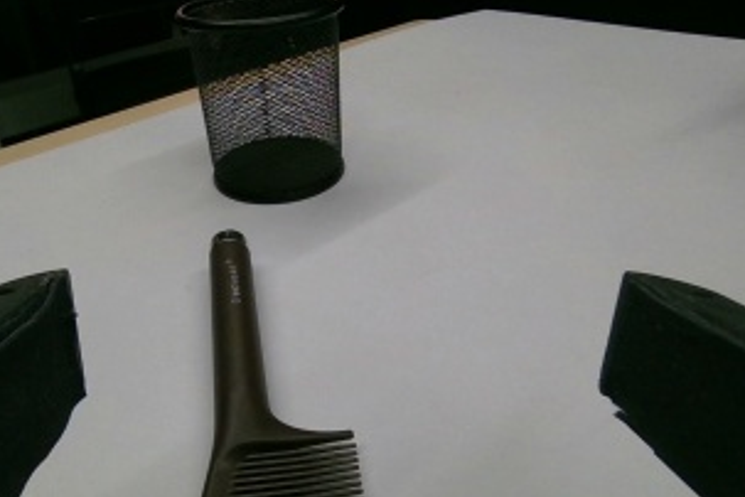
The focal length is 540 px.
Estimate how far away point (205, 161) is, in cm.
36.4
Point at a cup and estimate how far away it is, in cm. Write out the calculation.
Location: (269, 97)
Endpoints: (199, 99), (336, 97)
Apparent size = √((336 − 199)² + (99 − 97)²) = 137 px
Actual size ≈ 7.6 cm
Distance from the camera = focal length × actual size / apparent size = 540 × 7.6 / 137 = 30.0 cm
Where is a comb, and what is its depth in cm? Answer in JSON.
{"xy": [259, 424], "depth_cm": 17.6}
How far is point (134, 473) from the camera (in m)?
0.17
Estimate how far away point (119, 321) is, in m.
0.24
